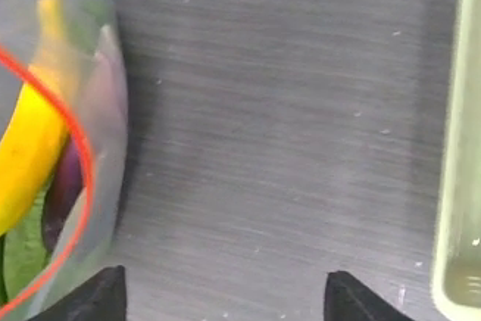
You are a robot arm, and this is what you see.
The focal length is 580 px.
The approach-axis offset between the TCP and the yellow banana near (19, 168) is 16 cm.
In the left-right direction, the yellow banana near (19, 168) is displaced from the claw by 12 cm to the left.
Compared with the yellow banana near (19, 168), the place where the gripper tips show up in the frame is lower.
